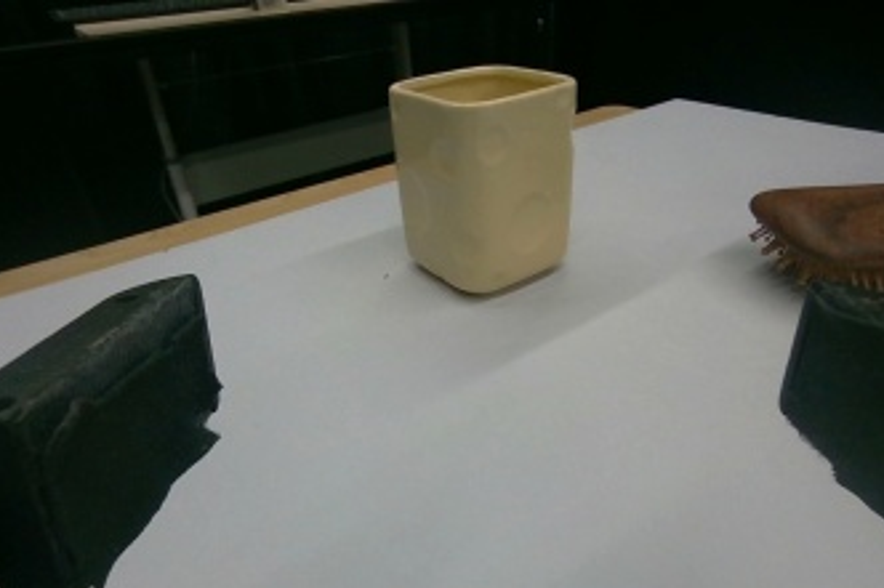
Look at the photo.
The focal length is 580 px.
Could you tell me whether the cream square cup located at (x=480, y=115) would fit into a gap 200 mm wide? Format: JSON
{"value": true}

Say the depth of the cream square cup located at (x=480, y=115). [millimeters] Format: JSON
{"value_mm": 274}

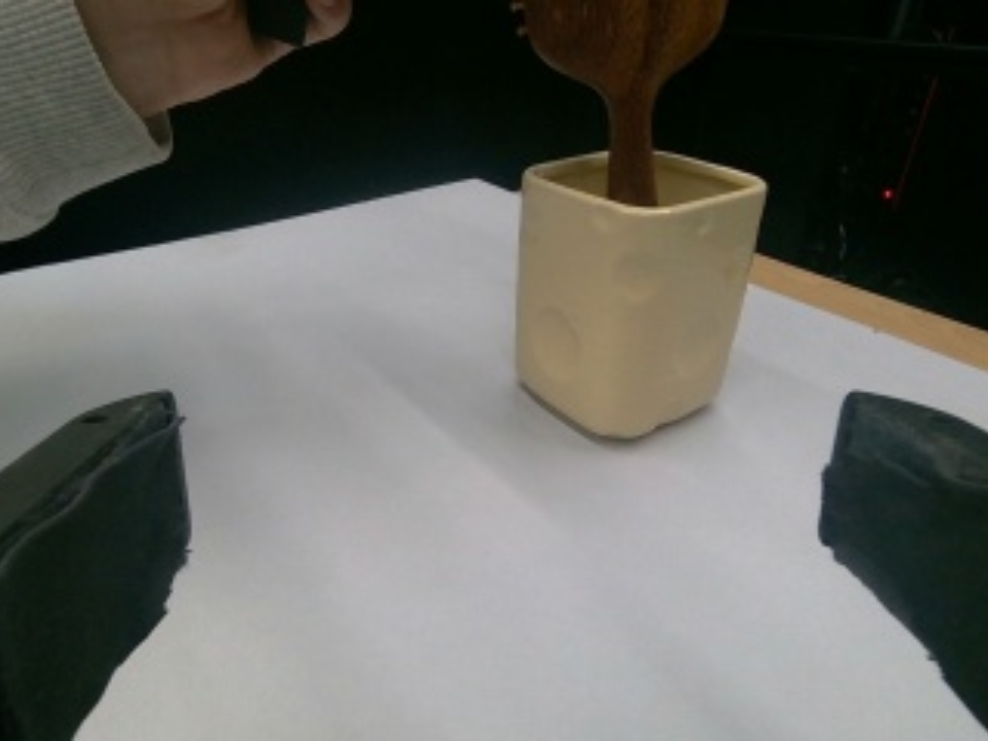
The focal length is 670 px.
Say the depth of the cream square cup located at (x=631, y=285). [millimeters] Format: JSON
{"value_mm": 259}

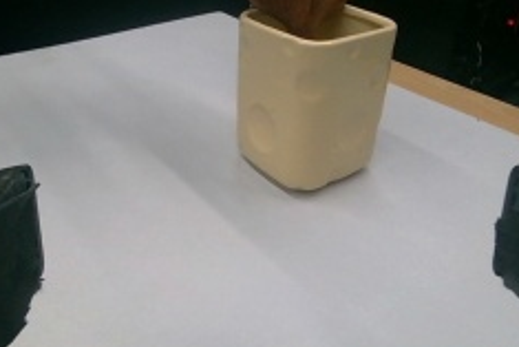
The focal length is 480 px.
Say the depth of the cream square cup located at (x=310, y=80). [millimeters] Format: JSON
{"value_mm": 281}

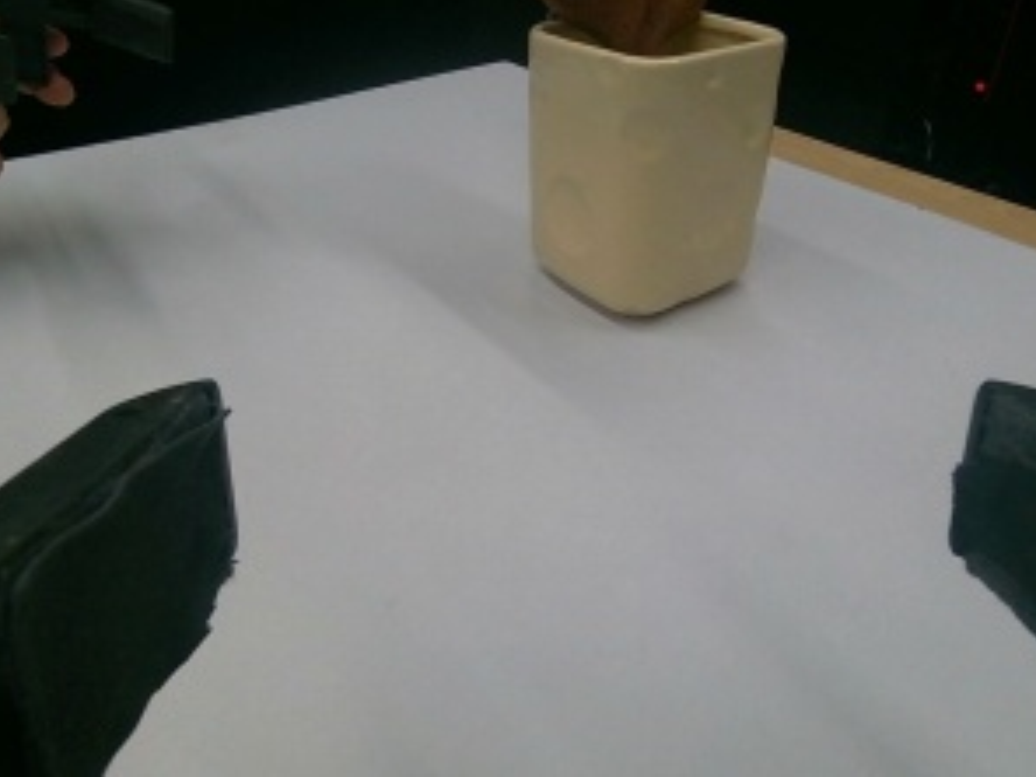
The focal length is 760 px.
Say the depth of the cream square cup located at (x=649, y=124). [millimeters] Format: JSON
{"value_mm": 274}

